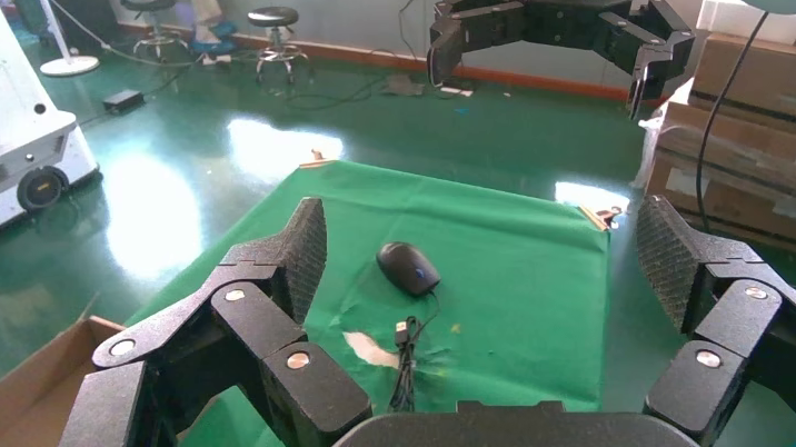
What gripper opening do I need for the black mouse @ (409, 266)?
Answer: roughly 5.8 centimeters
